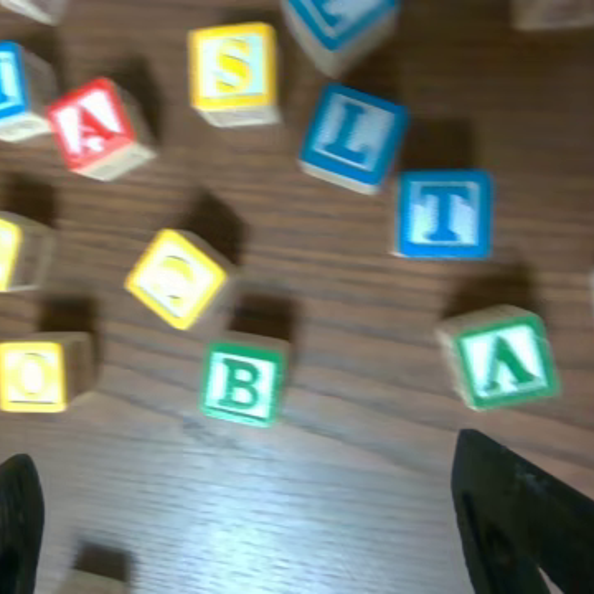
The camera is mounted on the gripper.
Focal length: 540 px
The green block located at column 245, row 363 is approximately 31 mm in width.
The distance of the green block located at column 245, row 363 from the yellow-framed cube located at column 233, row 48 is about 118 mm.
